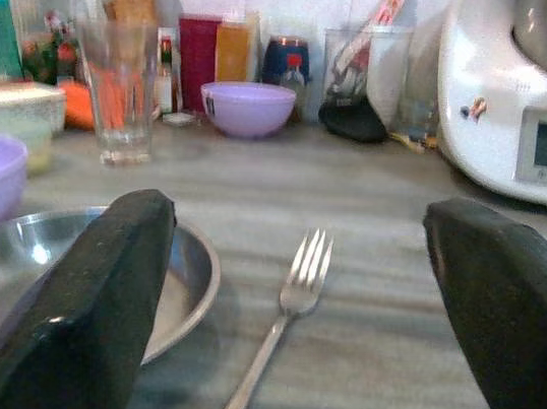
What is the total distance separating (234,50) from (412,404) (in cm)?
59.2

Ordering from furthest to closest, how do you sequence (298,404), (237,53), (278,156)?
(237,53), (278,156), (298,404)

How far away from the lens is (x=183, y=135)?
58.6cm

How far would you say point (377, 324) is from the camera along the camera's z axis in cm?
24.3

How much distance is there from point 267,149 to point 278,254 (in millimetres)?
274

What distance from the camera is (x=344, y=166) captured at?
0.510 m

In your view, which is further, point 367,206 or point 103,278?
point 367,206

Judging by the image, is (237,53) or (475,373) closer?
(475,373)

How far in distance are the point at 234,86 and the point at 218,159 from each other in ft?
0.648

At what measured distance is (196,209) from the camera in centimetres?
36.5

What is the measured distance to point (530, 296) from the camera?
0.066 meters

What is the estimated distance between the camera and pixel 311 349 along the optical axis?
0.720 ft

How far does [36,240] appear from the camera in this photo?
0.842ft

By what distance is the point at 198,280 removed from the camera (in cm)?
23.2

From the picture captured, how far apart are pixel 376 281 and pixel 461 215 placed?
0.663ft

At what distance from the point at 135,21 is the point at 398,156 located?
1.559ft

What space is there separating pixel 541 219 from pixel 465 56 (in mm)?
198

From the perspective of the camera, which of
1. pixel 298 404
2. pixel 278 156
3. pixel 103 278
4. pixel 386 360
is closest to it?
pixel 103 278

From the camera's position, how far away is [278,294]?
0.260m

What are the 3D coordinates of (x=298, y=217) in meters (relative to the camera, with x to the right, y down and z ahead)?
(0.022, 0.012, 0.366)

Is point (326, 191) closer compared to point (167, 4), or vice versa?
point (326, 191)

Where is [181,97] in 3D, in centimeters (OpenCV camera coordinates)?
(-15.8, -18.3, 69.8)

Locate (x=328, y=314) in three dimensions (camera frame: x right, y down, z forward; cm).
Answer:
(3.3, 6.5, 24.7)
